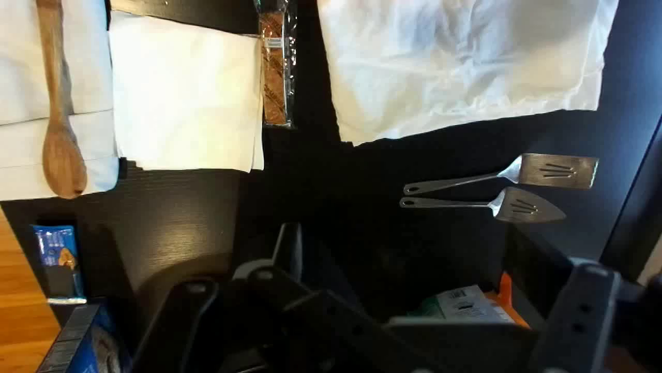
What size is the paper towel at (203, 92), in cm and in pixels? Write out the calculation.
True size ≈ 16.9 cm
Edges: (113, 92), (261, 92)
Size in pixels = 261 - 113 = 148 px
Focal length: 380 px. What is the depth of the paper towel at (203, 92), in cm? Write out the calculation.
Depth = focal length * true size / size in pixels = 380 * 16.9 / 148 = 43.4 cm
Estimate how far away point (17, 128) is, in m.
0.417
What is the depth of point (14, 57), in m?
0.393
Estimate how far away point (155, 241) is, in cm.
55.0
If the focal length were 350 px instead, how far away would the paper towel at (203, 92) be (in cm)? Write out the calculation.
Depth = focal length * true size / size in pixels = 350 * 16.9 / 148 = 40.0 cm
